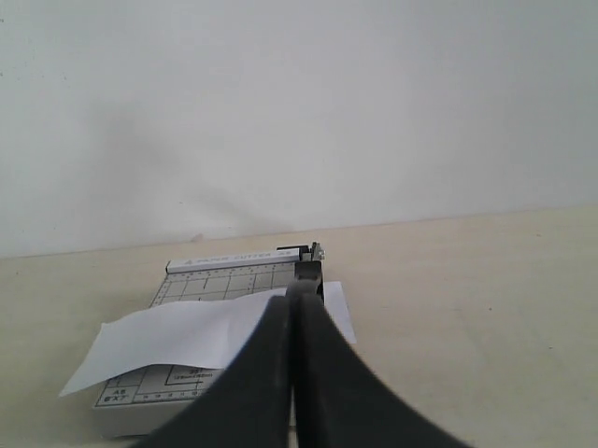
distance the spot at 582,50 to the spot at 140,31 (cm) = 55.9
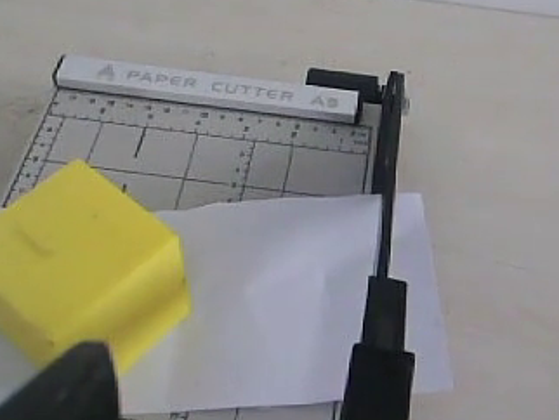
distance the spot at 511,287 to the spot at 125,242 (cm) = 20.7
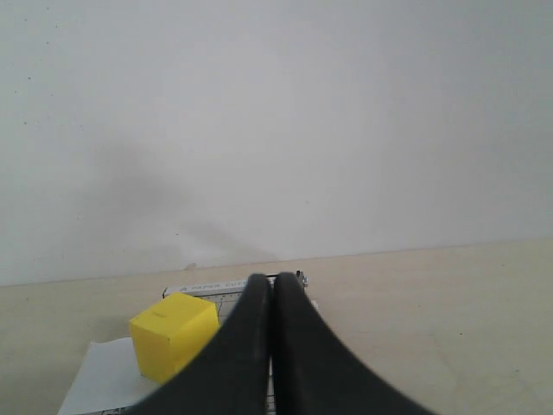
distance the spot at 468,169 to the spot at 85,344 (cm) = 59.3
